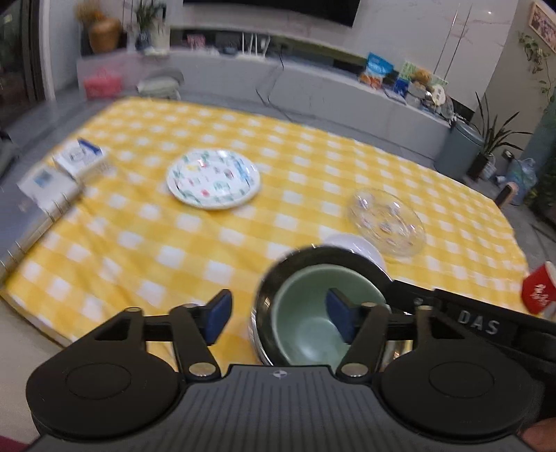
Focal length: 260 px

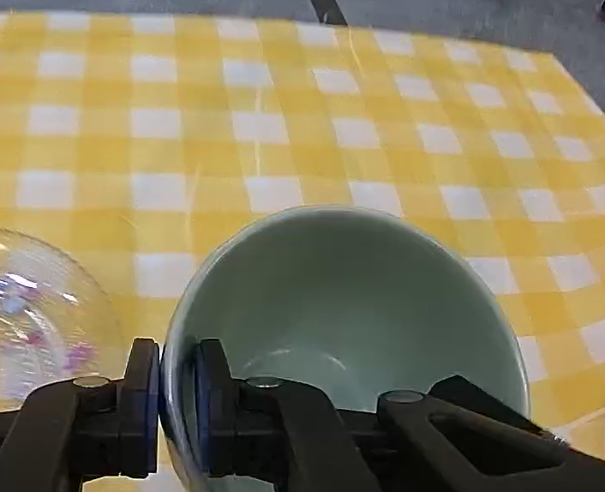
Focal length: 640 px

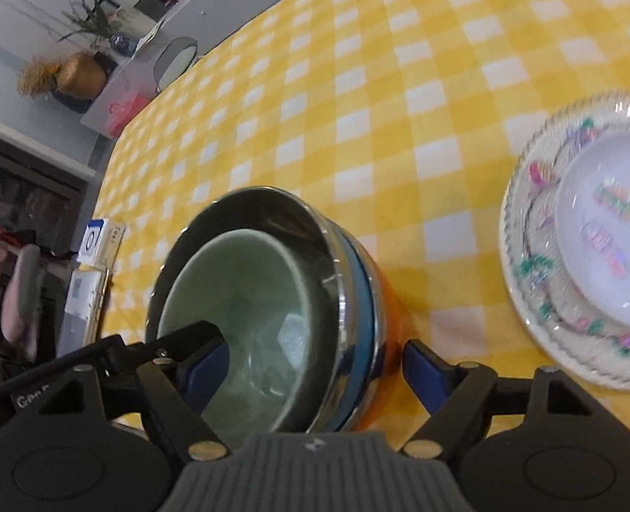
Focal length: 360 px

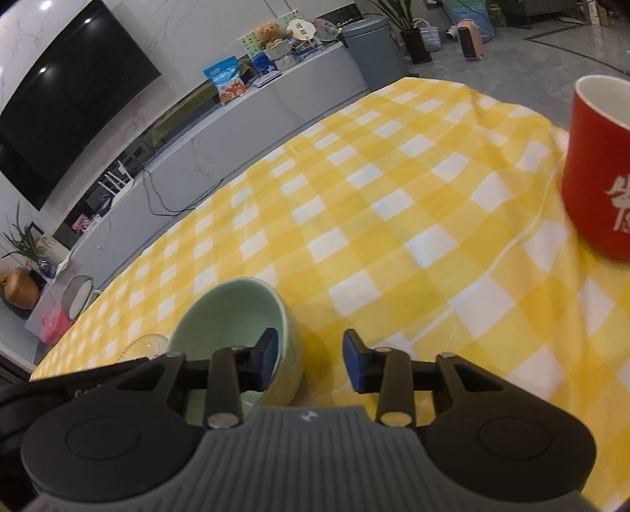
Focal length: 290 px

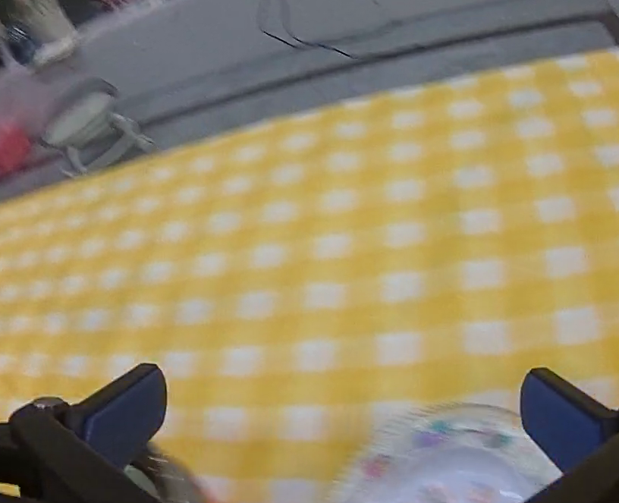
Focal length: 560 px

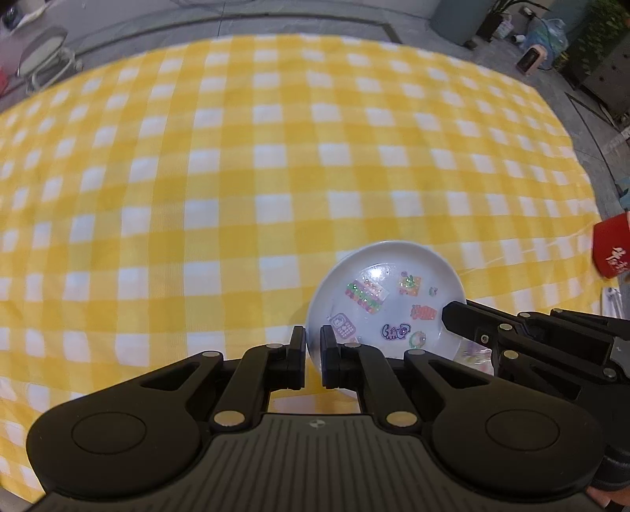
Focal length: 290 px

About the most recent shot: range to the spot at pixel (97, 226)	22 cm.
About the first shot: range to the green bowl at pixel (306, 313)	21 cm.
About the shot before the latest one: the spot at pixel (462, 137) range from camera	54 cm.
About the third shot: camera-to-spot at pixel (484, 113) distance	21 cm.
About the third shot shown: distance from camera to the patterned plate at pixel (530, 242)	16 cm.
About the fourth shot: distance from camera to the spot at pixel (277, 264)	26 cm.
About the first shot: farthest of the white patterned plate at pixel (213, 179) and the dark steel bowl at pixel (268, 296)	The white patterned plate.
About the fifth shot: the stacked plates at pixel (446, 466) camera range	32 cm.
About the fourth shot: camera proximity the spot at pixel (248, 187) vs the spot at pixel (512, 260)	The spot at pixel (512, 260).
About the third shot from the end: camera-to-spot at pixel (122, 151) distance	144 cm.
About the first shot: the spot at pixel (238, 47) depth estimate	154 cm.
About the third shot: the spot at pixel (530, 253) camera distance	16 cm.
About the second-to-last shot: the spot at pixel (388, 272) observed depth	45 cm.
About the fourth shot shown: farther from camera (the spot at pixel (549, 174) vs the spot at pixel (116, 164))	The spot at pixel (116, 164).
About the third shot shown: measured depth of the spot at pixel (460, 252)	19 cm.
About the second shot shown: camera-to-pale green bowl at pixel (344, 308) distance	19 cm.
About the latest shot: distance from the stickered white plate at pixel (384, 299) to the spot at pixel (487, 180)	24 cm.
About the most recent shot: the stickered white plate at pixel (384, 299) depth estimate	18 cm.
